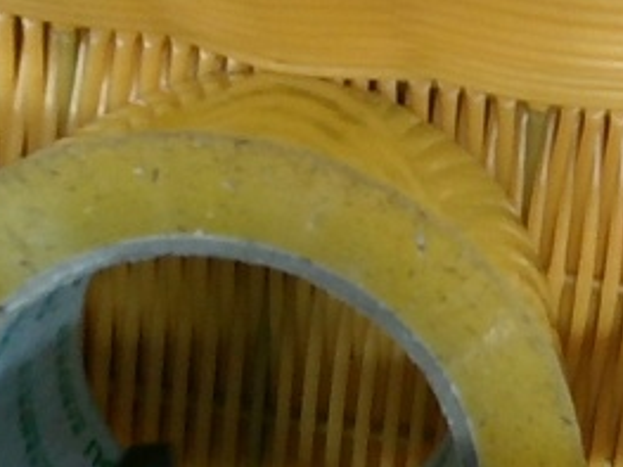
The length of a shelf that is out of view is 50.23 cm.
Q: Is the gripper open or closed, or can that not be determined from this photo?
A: It can't be determined, because the gripper's fingers aren't clearly visible.
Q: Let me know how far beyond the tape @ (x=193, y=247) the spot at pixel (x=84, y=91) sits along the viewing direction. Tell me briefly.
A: Just about 1.8 in.
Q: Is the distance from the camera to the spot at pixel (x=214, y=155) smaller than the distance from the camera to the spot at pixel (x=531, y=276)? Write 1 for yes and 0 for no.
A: 1
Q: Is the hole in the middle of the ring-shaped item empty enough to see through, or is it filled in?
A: It is open, and the woven surface shows through it.
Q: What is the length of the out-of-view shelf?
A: 50.23 cm
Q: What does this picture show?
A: A close-up of part of a yellowish roll of tape resting on a woven, wicker-like surface.
